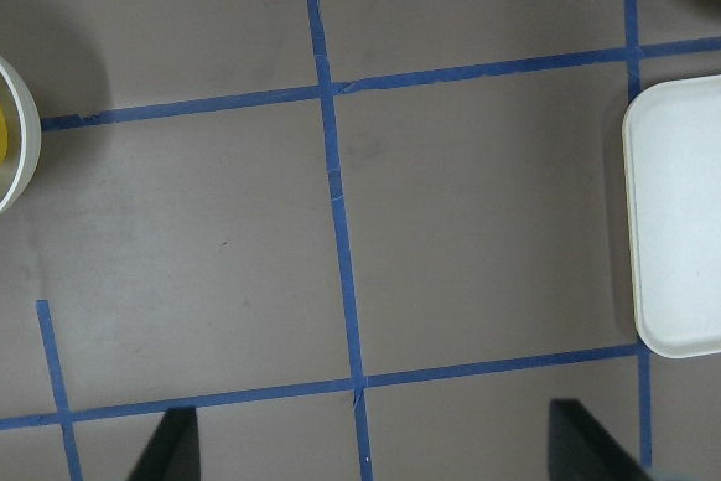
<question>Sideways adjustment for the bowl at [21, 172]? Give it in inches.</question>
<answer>8.5 inches left.</answer>
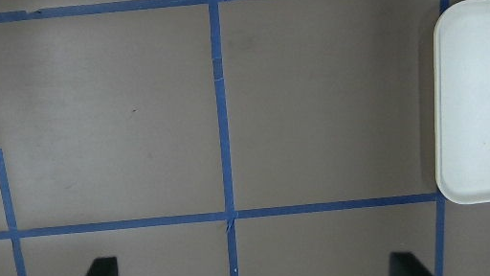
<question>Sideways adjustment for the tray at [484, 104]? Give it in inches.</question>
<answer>10.8 inches right.</answer>
